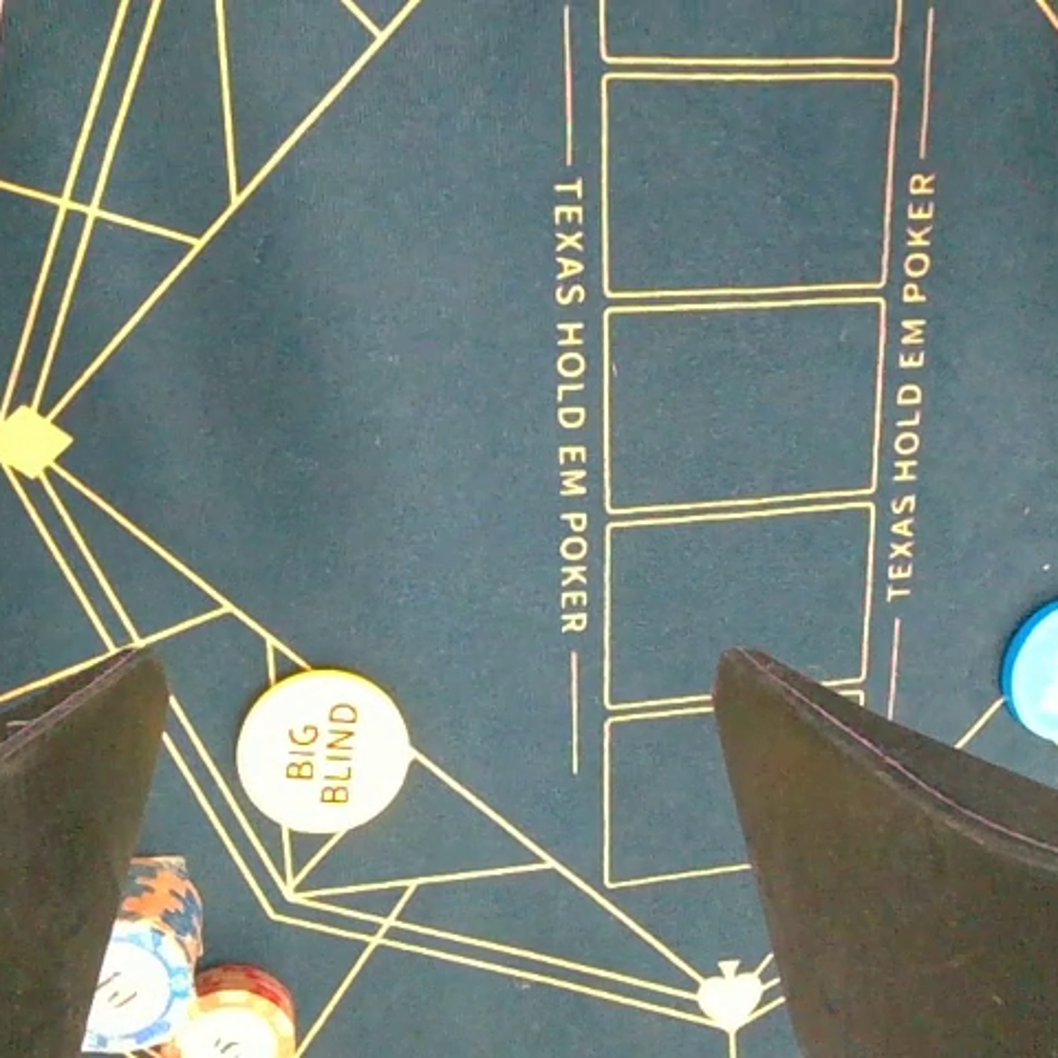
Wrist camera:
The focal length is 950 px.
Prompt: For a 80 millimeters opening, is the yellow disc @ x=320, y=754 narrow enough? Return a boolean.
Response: true

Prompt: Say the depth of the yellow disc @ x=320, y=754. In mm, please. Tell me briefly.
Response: Somewhere near 279 millimeters.

